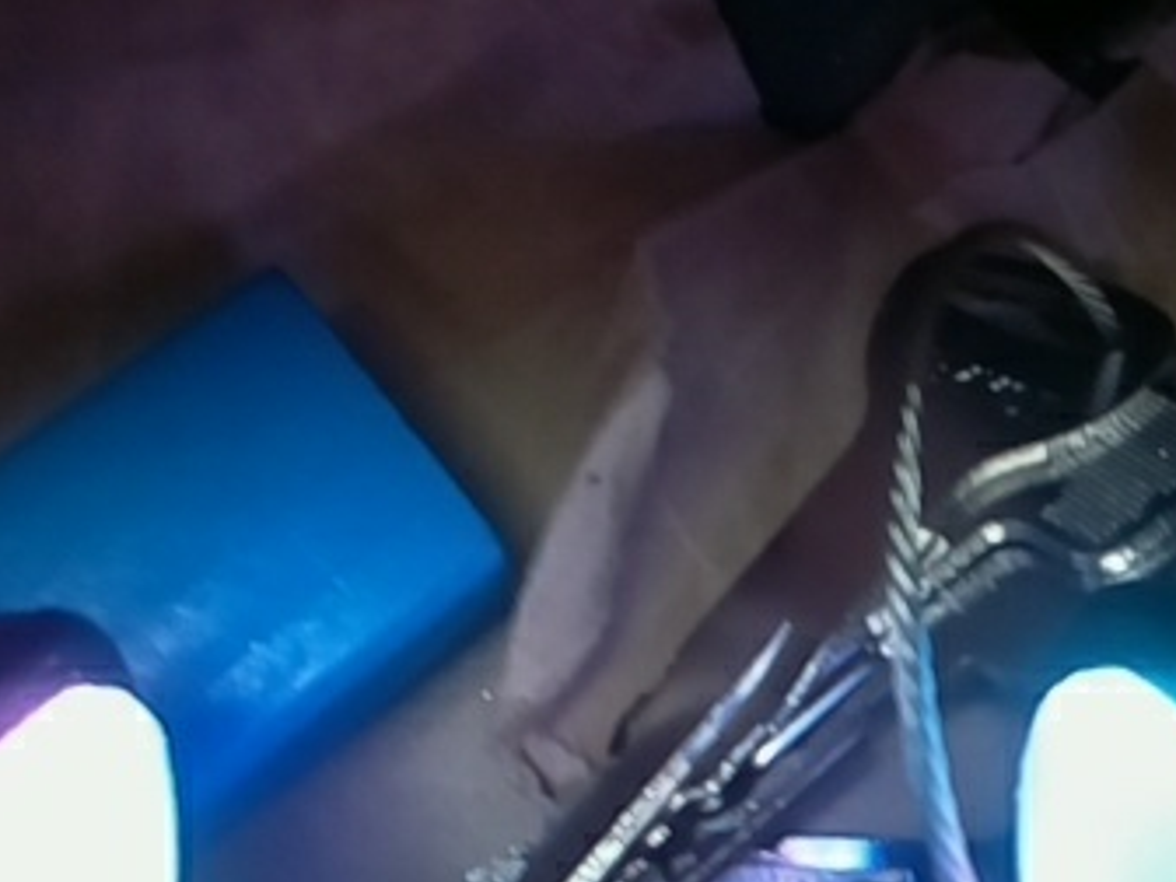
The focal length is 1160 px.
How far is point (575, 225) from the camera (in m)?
0.100
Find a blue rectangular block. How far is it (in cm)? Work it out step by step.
Location: (236, 502)
Edge pixels: (40, 428), (281, 768)
Size in pixels = √((281 - 40)² + (768 - 428)²) = 417 px
Real size ≈ 2.9 cm
Depth = focal length × real size / size in pixels = 1160 × 2.9 / 417 = 8.1 cm
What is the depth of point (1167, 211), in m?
0.089
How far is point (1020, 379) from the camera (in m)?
0.088
